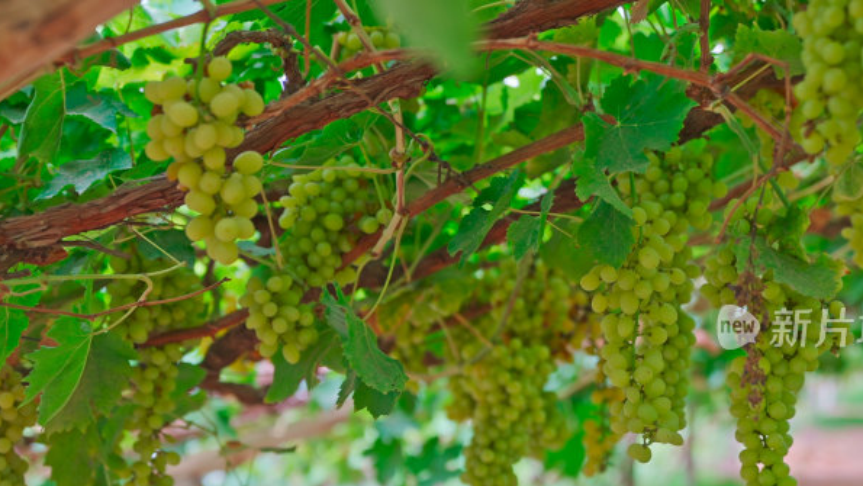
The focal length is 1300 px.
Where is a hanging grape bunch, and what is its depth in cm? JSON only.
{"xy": [653, 298], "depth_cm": 117.5}
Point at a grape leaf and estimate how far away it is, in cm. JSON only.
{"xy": [636, 122], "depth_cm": 116.6}
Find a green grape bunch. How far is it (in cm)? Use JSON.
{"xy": [767, 360], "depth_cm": 115.2}
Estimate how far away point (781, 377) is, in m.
1.165
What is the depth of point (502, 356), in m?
1.612
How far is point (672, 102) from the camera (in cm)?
115.4
